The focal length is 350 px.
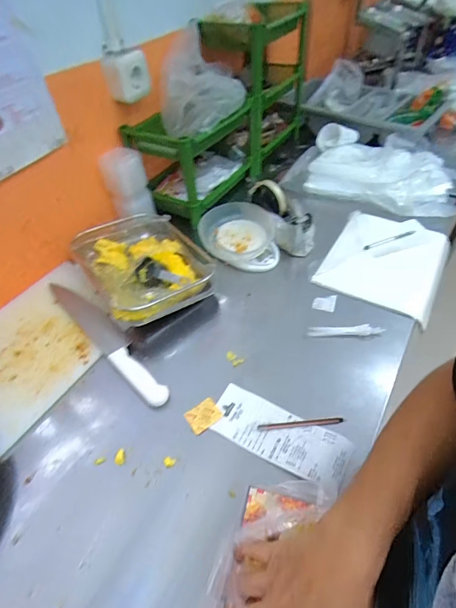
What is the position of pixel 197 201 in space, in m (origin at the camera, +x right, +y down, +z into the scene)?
(-0.073, -0.240, 0.832)

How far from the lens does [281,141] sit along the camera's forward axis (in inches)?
41.95

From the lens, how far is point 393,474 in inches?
12.56

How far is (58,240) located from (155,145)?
0.289 m

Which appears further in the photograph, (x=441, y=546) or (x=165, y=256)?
(x=165, y=256)

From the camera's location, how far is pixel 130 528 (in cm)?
45.2

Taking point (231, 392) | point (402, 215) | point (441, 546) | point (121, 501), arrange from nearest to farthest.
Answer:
point (441, 546)
point (121, 501)
point (231, 392)
point (402, 215)

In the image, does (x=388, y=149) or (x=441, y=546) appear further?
(x=388, y=149)

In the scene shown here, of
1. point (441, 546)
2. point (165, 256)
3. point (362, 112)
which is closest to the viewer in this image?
point (441, 546)

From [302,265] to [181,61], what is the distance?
1.604ft

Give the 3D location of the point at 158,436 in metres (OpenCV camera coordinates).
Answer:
(-0.102, 0.194, 0.516)

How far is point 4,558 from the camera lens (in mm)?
430

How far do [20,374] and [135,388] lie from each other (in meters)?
0.201

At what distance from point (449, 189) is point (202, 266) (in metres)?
0.670

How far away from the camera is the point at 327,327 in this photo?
626 mm

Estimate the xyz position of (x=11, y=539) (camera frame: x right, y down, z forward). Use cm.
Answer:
(-27.1, 29.5, 44.2)

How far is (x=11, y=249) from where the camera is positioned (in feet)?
2.257

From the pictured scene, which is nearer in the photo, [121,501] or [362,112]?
[121,501]

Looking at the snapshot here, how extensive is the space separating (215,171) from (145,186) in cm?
20.3

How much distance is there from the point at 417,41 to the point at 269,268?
1278 mm

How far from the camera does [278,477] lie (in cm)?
47.2

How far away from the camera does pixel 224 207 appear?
77.0 centimetres

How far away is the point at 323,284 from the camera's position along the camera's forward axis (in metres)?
0.712
